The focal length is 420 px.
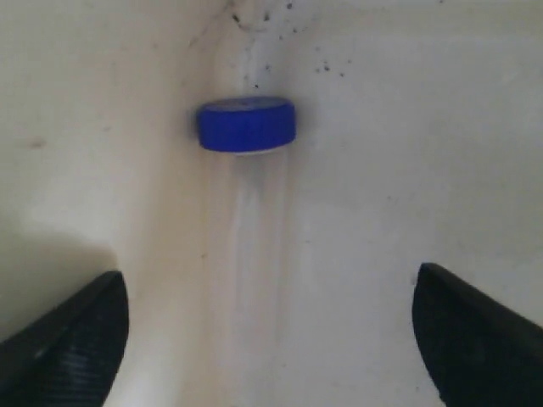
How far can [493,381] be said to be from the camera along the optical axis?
72mm

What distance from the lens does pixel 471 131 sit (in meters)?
0.13

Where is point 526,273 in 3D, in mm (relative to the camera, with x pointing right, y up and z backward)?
(81, -28, -133)

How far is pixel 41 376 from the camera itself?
0.07 meters

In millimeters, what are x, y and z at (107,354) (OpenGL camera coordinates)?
(-36, -38, -94)

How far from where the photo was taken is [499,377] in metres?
0.07

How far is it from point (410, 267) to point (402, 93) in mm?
60

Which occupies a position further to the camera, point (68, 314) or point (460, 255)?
point (460, 255)

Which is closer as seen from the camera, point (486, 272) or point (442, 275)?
point (442, 275)

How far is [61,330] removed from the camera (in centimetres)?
8.3

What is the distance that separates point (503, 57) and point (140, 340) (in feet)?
0.43

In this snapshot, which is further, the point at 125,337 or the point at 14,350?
the point at 125,337

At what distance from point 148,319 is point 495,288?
0.360ft

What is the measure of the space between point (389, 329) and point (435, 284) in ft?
0.20

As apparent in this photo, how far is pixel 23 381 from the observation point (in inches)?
2.62

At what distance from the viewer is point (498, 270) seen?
0.14m

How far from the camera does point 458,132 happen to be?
0.427 ft
